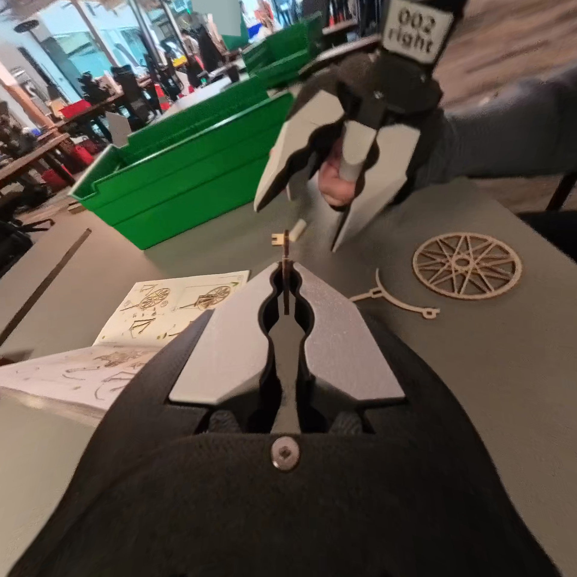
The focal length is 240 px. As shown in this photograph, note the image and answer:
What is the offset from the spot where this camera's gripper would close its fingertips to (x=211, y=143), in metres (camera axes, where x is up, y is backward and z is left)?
(0.152, -0.127, 0.089)

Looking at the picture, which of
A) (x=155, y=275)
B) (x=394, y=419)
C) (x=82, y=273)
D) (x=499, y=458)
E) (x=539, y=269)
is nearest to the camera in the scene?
(x=394, y=419)

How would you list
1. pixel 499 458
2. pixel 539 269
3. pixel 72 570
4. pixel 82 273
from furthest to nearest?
pixel 82 273
pixel 539 269
pixel 499 458
pixel 72 570

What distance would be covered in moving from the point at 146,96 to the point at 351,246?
5354mm

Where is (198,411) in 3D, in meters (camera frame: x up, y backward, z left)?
(-0.031, -0.062, 0.023)

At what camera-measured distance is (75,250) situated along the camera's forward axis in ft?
1.431

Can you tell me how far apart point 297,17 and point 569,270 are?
5.682 metres

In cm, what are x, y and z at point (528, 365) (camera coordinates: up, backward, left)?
(-4.2, -13.4, -13.3)

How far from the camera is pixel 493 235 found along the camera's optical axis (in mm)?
192

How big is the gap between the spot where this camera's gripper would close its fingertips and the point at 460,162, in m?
0.216

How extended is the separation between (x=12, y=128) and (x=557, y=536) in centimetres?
380.6

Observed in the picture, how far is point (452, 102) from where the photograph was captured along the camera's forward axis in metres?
1.826

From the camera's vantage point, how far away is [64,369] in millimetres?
176

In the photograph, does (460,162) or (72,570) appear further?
(460,162)

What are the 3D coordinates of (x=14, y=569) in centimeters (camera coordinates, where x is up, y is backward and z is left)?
(-4.7, -4.0, 4.5)

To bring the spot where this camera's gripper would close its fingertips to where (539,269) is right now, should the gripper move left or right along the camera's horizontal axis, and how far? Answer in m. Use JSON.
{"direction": "right", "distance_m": 0.171}

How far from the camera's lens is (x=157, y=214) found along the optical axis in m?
0.323

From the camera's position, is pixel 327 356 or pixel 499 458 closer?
pixel 327 356

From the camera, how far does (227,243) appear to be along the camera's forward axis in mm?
301

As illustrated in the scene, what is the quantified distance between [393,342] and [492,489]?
0.040 meters

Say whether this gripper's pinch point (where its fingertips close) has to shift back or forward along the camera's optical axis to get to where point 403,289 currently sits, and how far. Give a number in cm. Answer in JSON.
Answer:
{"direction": "forward", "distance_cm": 3.5}

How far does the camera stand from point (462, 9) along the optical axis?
14.1 cm

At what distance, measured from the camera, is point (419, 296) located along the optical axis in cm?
17.9

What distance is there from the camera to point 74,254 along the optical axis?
1.396 ft

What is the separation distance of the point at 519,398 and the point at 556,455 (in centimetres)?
2.5

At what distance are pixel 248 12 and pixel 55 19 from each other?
3.644 m

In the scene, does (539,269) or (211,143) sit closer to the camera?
(539,269)
